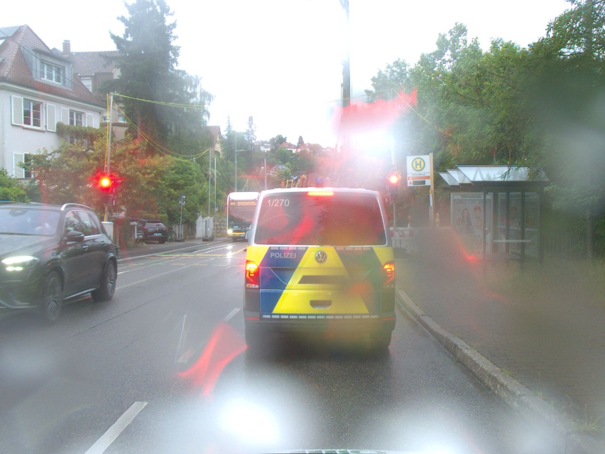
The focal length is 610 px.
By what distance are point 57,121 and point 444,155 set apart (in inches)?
942

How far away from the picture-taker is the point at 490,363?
6.33 metres

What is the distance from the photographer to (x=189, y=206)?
43.6m

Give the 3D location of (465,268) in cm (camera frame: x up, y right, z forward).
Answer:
(-116, 483, 1808)

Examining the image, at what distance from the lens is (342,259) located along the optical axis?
699cm

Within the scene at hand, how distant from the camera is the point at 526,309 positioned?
33.8 feet

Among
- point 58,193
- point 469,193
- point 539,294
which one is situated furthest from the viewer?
point 58,193

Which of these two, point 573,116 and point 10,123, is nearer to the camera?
point 573,116

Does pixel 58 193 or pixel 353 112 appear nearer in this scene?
pixel 58 193

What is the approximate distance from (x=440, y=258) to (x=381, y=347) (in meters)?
11.7

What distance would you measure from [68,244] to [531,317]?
7357 millimetres

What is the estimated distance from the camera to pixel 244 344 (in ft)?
23.9

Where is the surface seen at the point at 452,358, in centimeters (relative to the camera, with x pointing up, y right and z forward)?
(-142, 170, 694)

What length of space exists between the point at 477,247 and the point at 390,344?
12.9 meters

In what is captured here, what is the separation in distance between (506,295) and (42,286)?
27.8ft

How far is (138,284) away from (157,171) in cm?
1627

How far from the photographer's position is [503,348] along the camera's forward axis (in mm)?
6957

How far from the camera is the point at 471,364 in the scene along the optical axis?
660cm

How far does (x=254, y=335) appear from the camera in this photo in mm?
7004

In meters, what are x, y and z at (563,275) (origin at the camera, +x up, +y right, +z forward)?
(-0.95, 5.28, 12.31)

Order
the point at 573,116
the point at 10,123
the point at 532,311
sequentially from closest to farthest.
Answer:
the point at 532,311, the point at 573,116, the point at 10,123

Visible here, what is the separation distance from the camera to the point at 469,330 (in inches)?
333

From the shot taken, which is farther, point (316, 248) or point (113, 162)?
point (113, 162)
